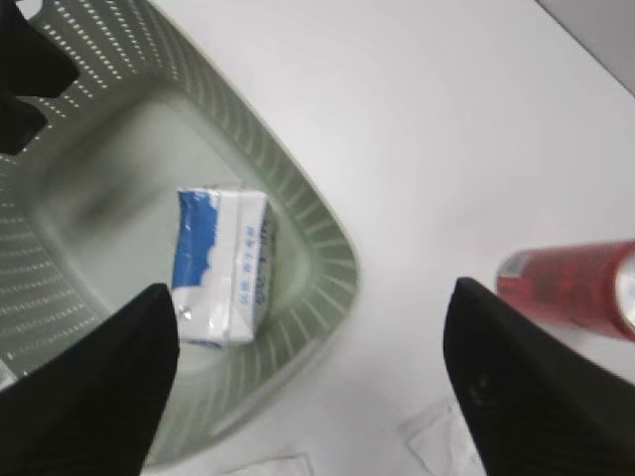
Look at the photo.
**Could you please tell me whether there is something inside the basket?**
Yes, there is a small box inside the basket.

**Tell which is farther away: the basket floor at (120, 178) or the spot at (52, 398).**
basket floor at (120, 178)

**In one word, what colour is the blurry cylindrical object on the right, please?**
Red

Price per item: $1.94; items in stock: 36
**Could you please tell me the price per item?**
$1.94 per item

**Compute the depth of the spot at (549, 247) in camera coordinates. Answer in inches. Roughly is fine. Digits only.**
13

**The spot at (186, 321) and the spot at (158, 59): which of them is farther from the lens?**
spot at (158, 59)

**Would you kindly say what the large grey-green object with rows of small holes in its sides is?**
A plastic basket

